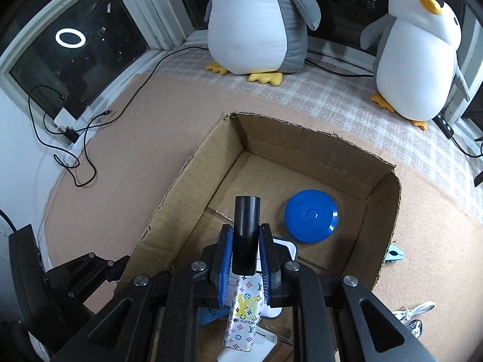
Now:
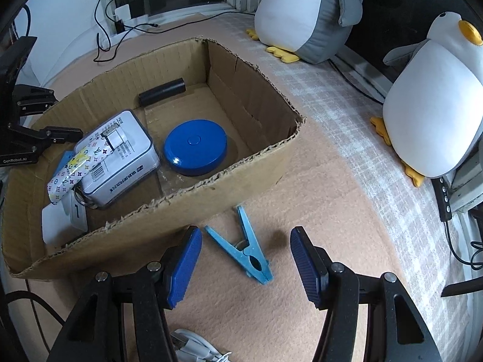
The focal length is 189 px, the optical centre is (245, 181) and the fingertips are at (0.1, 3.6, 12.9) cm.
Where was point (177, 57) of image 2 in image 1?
[215, 146]
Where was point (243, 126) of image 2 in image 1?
[326, 177]
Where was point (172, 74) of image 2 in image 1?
[218, 164]
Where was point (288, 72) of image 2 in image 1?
[290, 94]
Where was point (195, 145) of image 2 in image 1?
[317, 218]
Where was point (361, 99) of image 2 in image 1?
[351, 83]
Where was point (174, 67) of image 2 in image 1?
[217, 156]
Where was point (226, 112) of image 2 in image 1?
[297, 170]
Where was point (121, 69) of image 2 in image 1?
[173, 195]
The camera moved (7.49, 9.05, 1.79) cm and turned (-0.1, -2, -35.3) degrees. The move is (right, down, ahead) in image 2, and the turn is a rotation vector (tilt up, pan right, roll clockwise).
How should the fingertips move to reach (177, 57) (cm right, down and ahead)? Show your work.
Same point in image 1: (215, 146)
Lens distortion: too large to triangulate
Depth ≈ 16.0 cm
Right of the camera ≈ -7.3 cm
Down from the camera ≈ -13.2 cm
From the fingertips = (right, down, depth) − fingertips = (-7.3, -13.2, 16.0) − (0.1, 3.6, 12.9) = (-7.4, -16.8, 3.1) cm
Is that point where the fingertips would close? no
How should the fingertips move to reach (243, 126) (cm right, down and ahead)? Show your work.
Same point in image 1: (326, 177)
Lens distortion: small
Without the rotation = (326, 177) rotated by (0.1, 2, 35.3) degrees = (321, 227)
Parallax in y = 227 − 126 = 101 px
Pixels from centre = 227 − 181 = 46 px
Depth = (focal length × move down − pixels from centre × move ahead) ÷ parallax = (189 × 9.05 − 46 × 1.79) ÷ 101 = (1710.45 − 82.34) ÷ 101 = 1628.11 ÷ 101 = 16.1 cm
Right of the camera = (x − centre x) × depth ÷ focal length = (243 − 245) × 16.1 ÷ 189 = -0.2 cm
Down from the camera = (y − centre y) × depth ÷ focal length = (126 − 181) × 16.1 ÷ 189 = -4.7 cm
From the fingertips = (right, down, depth) − fingertips = (-0.2, -4.7, 16.1) − (0.1, 3.6, 12.9) = (-0.3, -8.3, 3.2) cm
Is that point where the fingertips would close? no
